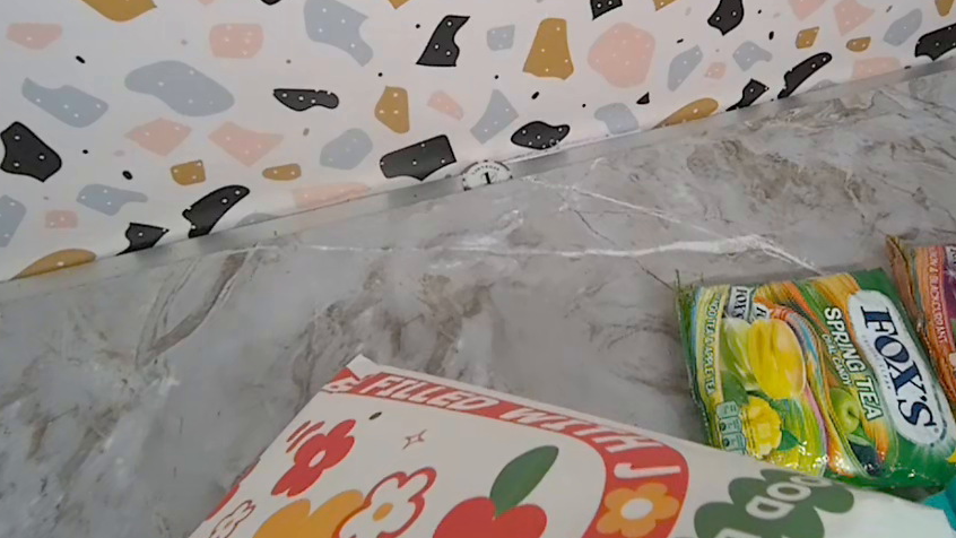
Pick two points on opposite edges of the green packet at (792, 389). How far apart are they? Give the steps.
Physical size ≈ 14.3 cm
Opposite edges: (697, 398), (935, 376)
Size in the image = √((935 - 697)² + (398 - 376)²) = 239 px
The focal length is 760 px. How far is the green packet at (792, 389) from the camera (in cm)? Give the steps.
Distance = focal length · physical size / size in the image = 760 · 14.3 / 239 = 45.5 cm
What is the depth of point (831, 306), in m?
0.47
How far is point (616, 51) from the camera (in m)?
0.59
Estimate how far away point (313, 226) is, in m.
0.55
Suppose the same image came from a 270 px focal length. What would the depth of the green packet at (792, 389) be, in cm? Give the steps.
Distance = focal length · physical size / size in the image = 270 · 14.3 / 239 = 16.2 cm
